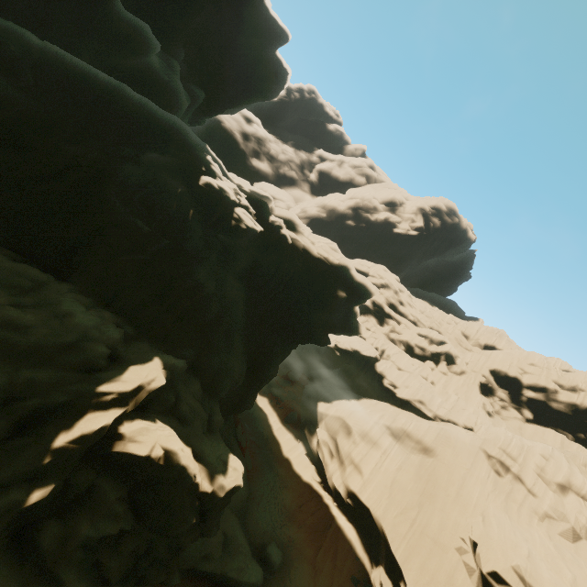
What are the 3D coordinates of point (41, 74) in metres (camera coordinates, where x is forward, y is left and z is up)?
(12.41, 10.65, 9.25)

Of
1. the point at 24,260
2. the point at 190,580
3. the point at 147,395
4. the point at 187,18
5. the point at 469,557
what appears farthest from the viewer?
the point at 187,18

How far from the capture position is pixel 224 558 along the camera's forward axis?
51.1 ft

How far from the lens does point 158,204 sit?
45.0 feet

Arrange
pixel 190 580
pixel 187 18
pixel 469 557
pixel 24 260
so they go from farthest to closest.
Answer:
pixel 187 18
pixel 469 557
pixel 190 580
pixel 24 260

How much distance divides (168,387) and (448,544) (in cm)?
2152

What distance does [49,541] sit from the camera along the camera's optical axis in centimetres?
820

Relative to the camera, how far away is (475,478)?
2345 cm

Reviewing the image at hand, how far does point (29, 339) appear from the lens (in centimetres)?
924

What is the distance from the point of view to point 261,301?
21.7 meters

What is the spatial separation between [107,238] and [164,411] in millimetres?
8486

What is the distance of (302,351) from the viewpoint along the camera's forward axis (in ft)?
135

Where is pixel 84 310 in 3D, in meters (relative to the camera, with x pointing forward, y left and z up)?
(11.45, 8.14, -0.66)

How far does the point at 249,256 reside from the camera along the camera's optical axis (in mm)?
20469

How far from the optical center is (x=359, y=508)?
2417 centimetres

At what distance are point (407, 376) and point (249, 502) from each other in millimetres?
22068

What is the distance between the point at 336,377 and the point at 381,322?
11061mm

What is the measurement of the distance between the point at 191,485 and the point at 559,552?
77.6ft

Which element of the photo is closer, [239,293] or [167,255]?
[167,255]

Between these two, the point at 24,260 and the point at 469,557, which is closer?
the point at 24,260

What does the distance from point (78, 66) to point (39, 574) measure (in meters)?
18.3

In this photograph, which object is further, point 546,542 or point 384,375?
point 384,375

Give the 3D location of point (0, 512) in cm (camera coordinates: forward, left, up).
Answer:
(711, 710, -530)
